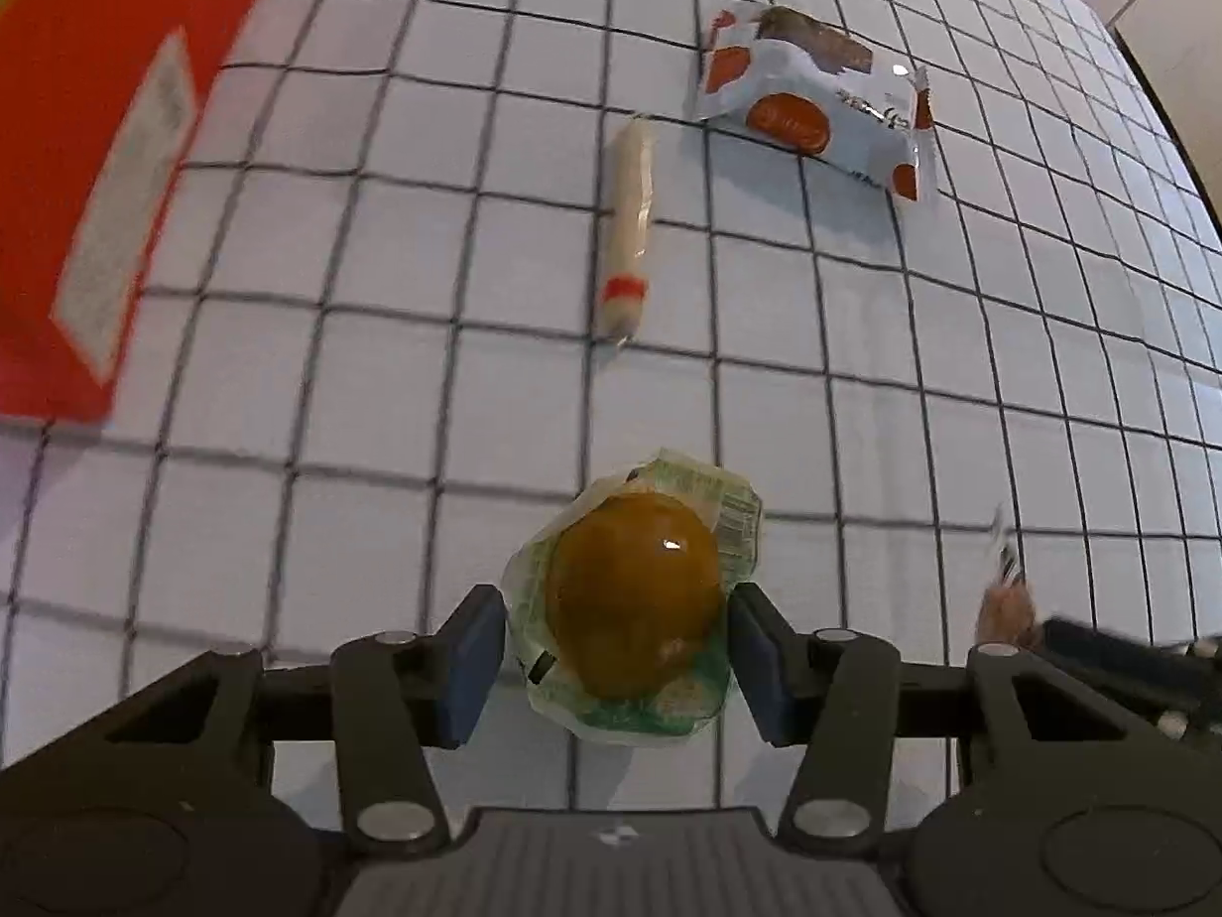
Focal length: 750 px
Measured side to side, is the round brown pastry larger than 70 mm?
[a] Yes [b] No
b

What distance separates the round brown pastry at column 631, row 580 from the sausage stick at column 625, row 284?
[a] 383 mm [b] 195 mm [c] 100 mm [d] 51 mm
c

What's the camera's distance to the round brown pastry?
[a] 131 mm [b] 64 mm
a

